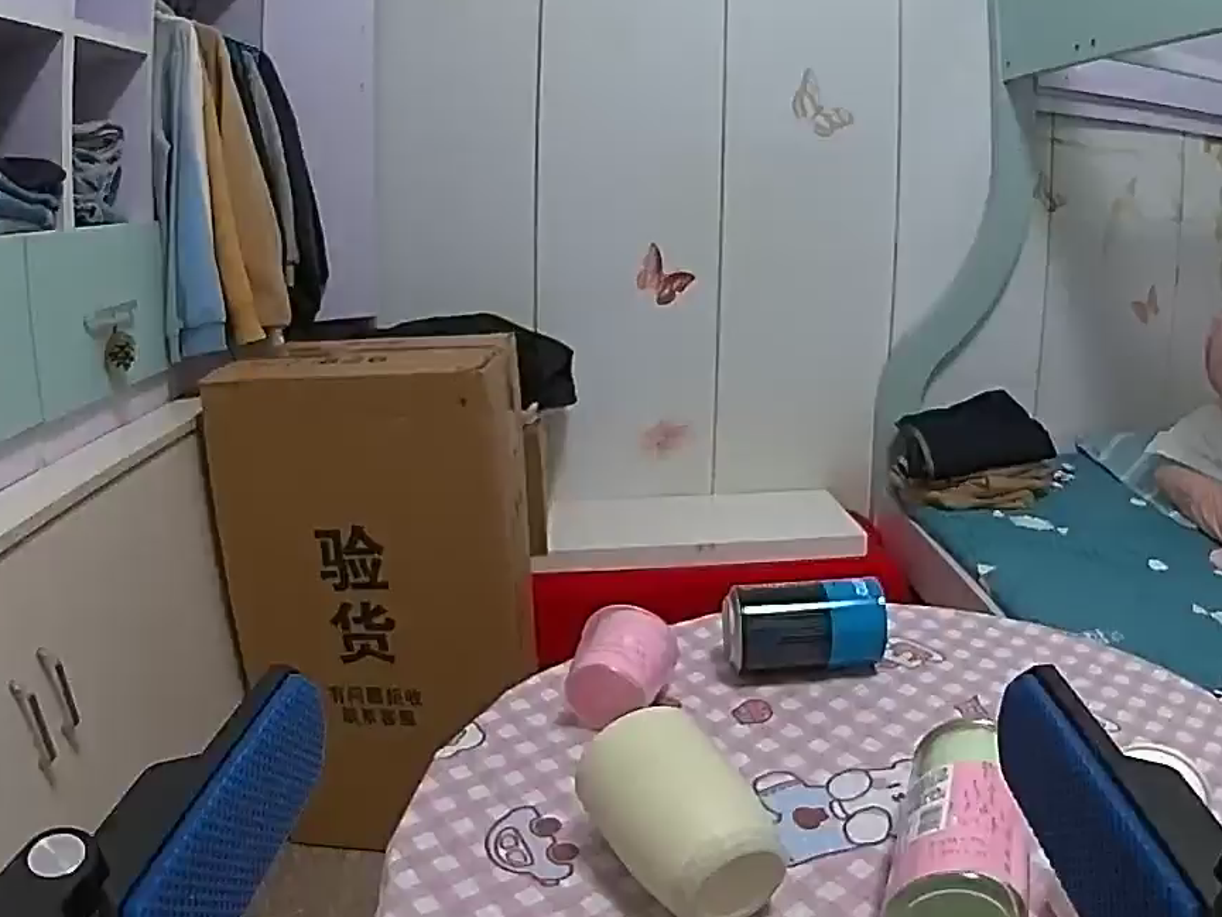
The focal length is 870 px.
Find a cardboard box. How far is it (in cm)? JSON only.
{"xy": [365, 567], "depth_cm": 118.2}
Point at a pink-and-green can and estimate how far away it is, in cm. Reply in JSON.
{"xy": [954, 864], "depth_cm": 32.2}
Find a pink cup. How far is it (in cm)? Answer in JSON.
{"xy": [619, 666], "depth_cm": 53.5}
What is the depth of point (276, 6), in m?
1.525
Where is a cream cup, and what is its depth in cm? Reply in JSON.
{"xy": [678, 835], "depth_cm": 36.2}
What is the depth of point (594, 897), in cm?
39.3
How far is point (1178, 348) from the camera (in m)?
1.964
